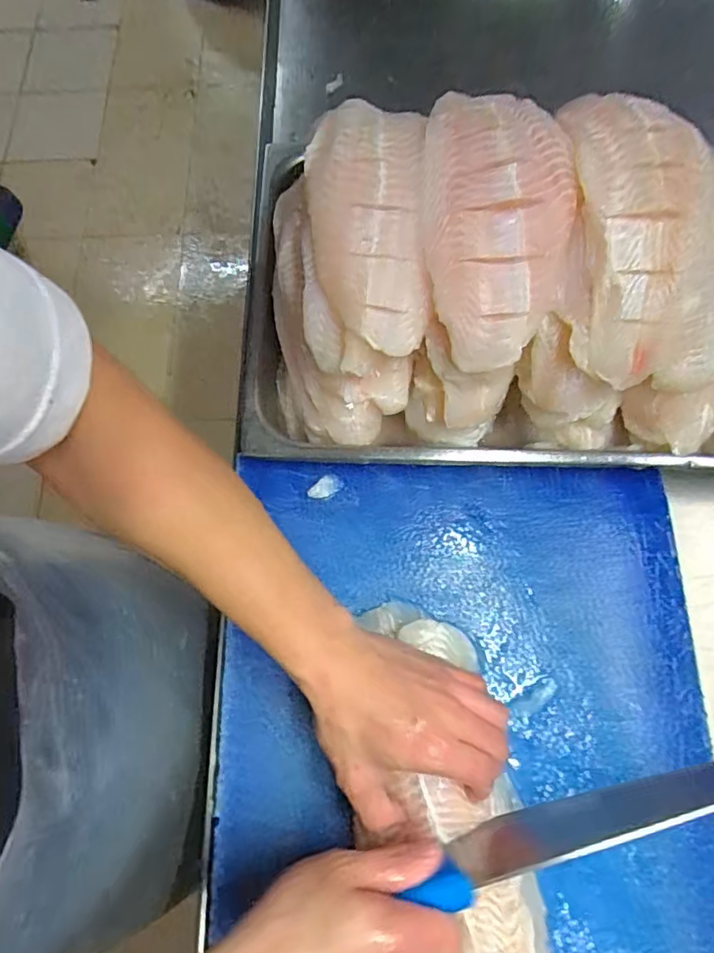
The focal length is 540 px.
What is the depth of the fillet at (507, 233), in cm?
38.9
